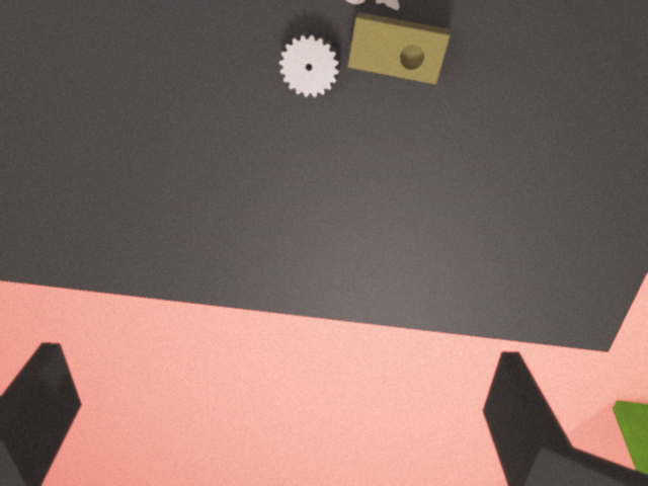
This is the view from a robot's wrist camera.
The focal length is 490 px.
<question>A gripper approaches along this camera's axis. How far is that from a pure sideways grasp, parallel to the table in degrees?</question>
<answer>54</answer>
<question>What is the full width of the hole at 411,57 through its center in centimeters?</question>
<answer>1.8</answer>
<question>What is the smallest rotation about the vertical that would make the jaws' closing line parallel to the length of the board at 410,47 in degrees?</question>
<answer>6</answer>
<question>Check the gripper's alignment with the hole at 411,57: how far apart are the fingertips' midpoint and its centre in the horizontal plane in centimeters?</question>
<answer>2.8</answer>
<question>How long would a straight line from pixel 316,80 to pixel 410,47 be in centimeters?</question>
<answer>7.5</answer>
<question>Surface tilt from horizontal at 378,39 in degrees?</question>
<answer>0</answer>
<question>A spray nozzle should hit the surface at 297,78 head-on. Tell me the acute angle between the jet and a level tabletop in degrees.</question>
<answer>90</answer>
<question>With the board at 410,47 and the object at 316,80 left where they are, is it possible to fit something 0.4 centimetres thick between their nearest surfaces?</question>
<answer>yes</answer>
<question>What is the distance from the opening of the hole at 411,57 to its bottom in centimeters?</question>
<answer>0.7</answer>
